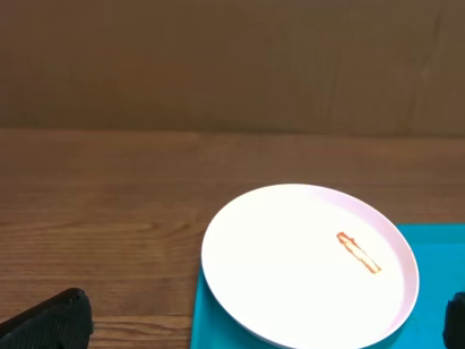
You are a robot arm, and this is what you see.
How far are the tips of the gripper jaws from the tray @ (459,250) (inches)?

13.6

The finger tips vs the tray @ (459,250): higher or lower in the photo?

lower

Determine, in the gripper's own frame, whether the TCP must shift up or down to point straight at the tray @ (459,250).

down

